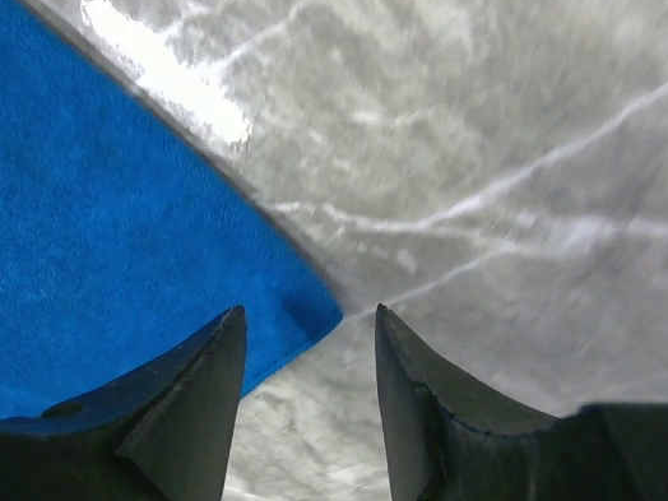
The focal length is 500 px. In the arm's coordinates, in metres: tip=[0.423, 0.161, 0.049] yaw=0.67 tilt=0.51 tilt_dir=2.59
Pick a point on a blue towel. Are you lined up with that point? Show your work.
Blue towel: pixel (77, 240)
Going straight down, the gripper lands at: (330, 272)
Error right in the image ≈ -0.099 m
Error up in the image ≈ 0.007 m
Image right, in the arm's axes = (cos(yaw), sin(yaw)) = (cos(0.67), sin(0.67)) = (0.784, 0.621)
Image up, in the arm's axes = (-sin(yaw), cos(yaw)) = (-0.621, 0.784)
Move = error right · image right + error up · image up = -0.099 · (0.784, 0.621) + 0.007 · (-0.621, 0.784) = (-0.082, -0.056) m
Goal = tip + move = (0.423, 0.161) + (-0.082, -0.056) = (0.341, 0.105) m
Distance to move = √((-0.082)² + (-0.056)²) = 0.099 m
Lined up (within 0.02 m)? 0.099 ≥ 0.02, so no
